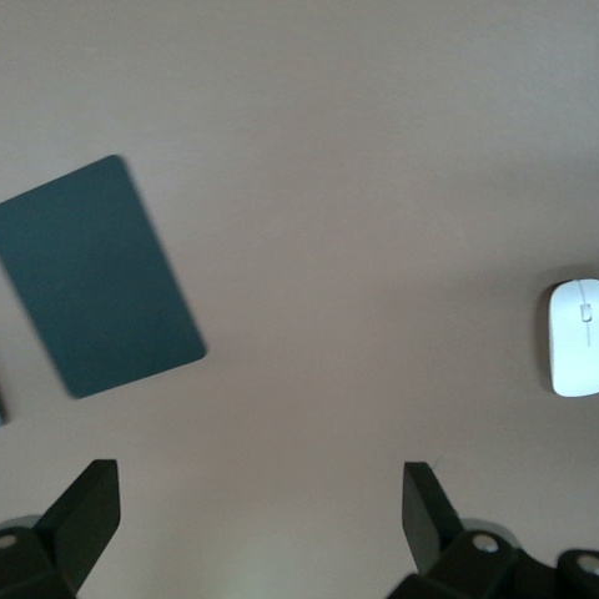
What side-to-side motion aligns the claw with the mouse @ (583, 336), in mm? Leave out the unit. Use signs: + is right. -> 267
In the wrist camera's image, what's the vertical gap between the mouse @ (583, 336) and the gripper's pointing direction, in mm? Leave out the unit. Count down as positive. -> -12
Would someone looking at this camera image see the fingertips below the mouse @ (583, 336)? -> yes
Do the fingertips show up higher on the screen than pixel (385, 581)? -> yes
